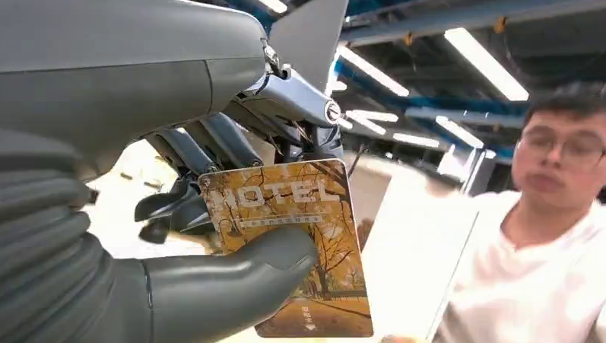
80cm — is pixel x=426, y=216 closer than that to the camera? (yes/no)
Yes.
